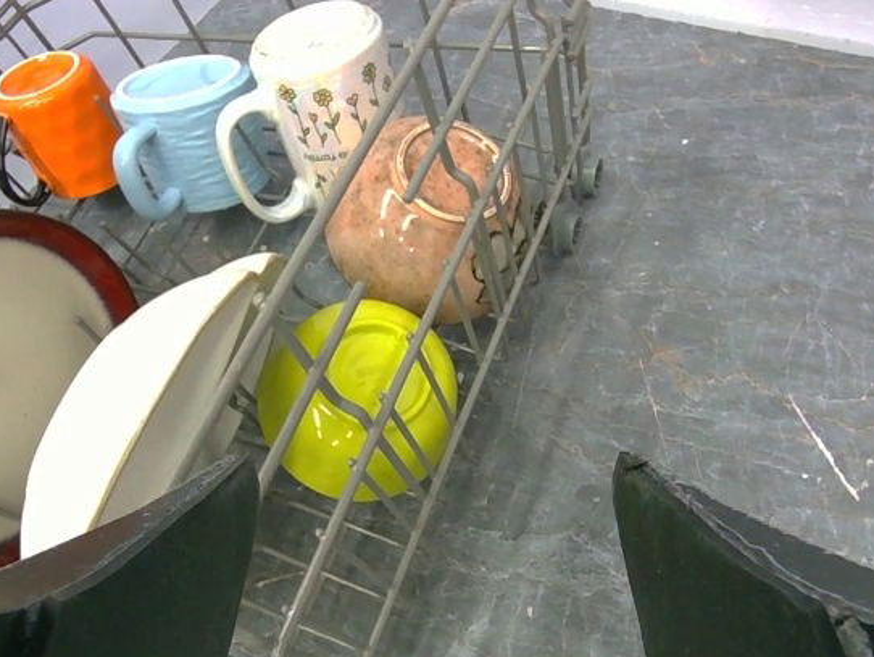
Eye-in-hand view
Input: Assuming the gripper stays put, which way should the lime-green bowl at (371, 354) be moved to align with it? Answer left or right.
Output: right
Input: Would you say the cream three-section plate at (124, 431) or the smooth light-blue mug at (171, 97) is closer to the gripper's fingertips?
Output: cream three-section plate
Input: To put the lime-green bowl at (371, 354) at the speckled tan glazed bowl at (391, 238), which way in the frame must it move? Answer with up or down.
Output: up
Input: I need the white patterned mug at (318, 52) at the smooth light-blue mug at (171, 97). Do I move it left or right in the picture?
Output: left
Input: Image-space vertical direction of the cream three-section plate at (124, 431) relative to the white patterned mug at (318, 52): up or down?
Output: down
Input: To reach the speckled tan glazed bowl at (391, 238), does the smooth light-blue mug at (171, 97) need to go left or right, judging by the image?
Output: right
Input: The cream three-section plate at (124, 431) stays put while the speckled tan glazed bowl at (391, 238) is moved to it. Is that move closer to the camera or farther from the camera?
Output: closer
